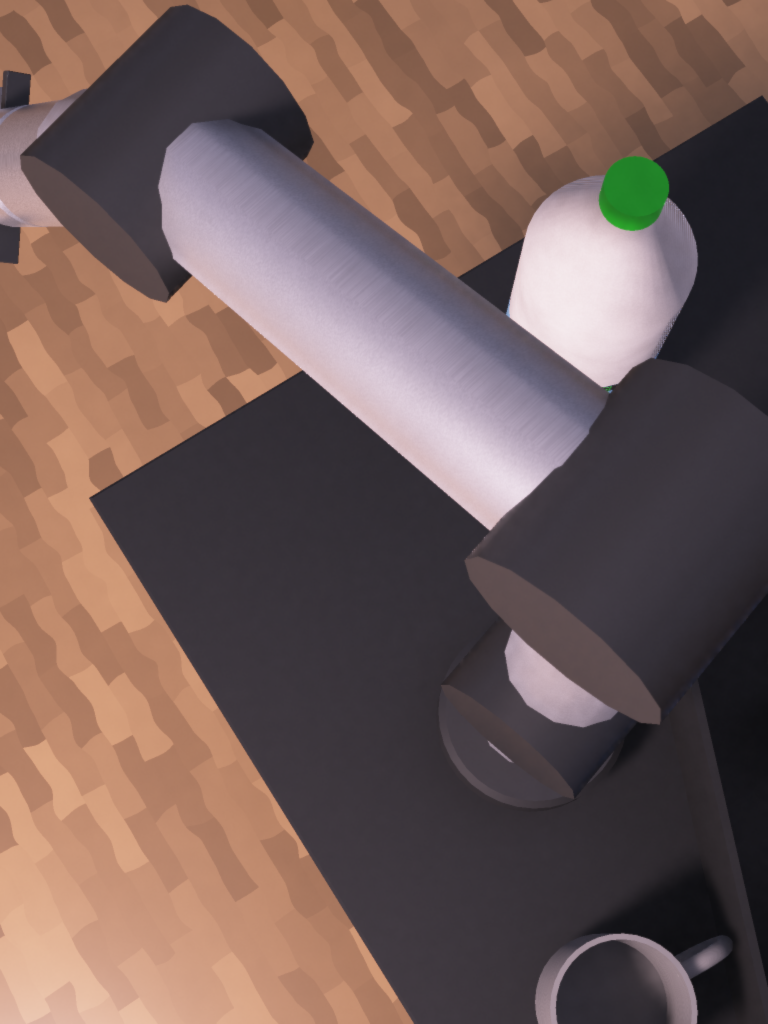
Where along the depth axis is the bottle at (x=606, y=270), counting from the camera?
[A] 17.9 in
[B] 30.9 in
B
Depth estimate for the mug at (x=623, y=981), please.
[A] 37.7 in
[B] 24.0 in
A
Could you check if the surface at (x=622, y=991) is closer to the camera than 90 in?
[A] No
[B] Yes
B
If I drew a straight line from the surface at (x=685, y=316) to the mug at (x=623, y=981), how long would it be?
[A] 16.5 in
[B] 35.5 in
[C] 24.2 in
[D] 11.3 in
A
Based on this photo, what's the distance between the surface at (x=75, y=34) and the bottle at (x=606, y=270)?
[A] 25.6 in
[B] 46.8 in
B
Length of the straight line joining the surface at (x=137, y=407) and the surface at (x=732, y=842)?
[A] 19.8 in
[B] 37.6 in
B
